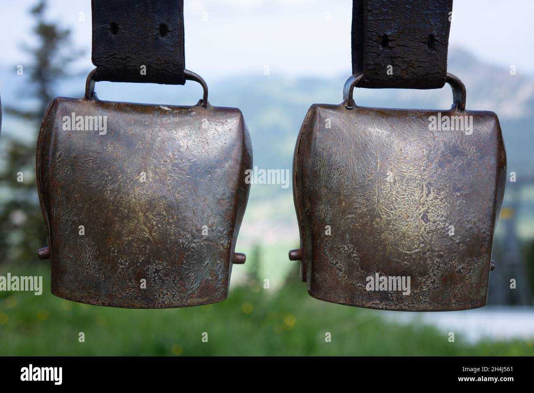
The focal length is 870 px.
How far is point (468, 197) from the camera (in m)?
0.636
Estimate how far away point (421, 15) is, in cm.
64.0
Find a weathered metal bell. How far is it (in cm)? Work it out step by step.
Position in the image: (142, 199)
Edge pixels: (93, 71), (178, 305)
Size in pixels = sqrt((178 - 93)**2 + (305 - 71)**2) = 249 px
Real size ~ 18.0 cm
Distance = focal length * real size / size in pixels = 870 * 18.0 / 249 = 62.9 cm
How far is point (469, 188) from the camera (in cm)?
63.7
